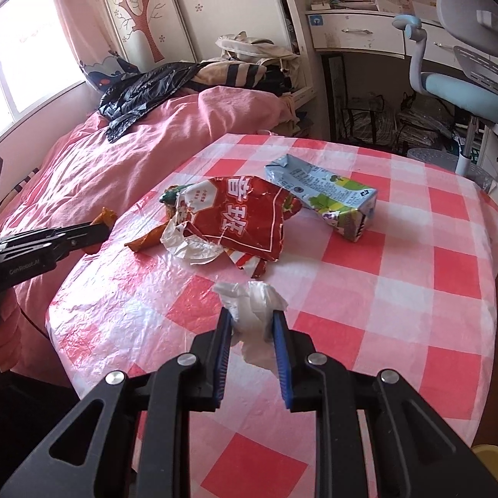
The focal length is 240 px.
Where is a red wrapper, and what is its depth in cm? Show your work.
Location: (240, 214)
Edge pixels: (225, 247), (247, 175)
Span in pixels = √((247 − 225)² + (247 − 175)²) = 75 px
True span ≈ 7.7 cm
Distance = focal length × true span ÷ span in pixels = 240 × 7.7 ÷ 75 = 24.6 cm
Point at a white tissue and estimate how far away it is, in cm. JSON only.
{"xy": [197, 252], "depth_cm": 24.9}
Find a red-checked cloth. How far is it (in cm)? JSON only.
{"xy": [404, 298], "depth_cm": 17.1}
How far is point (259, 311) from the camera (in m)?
0.116
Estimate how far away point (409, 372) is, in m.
0.132
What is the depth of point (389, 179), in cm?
27.1
